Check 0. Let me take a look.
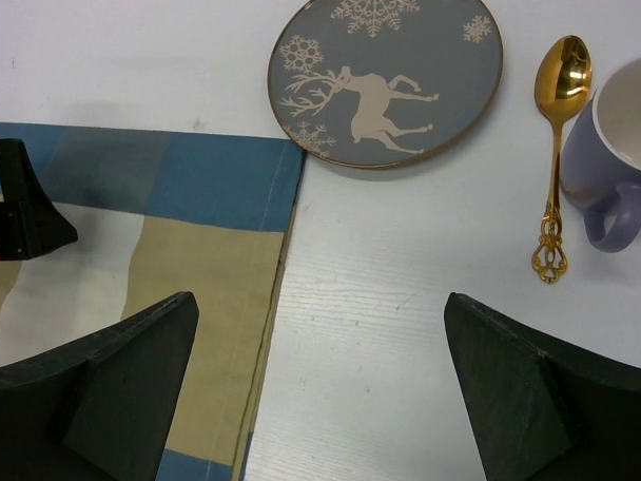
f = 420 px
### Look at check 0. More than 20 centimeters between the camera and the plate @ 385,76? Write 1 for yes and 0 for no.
1

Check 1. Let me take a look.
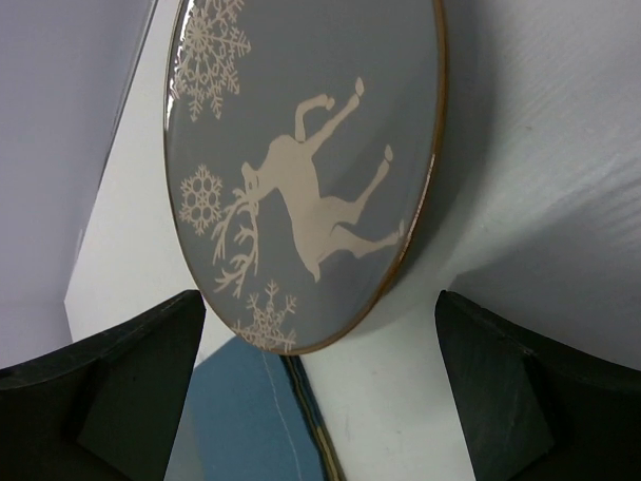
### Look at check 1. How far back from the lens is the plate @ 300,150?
19.2 centimeters.

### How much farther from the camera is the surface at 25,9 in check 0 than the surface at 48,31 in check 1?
18.0 centimeters.

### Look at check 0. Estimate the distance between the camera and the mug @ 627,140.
28.4 centimeters.

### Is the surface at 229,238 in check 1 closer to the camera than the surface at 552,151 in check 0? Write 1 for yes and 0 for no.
1

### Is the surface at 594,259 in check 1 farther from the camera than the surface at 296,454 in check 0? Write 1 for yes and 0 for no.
0

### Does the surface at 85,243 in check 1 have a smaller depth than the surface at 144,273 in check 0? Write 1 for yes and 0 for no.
0

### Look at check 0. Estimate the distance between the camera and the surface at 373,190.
36.5 centimeters.

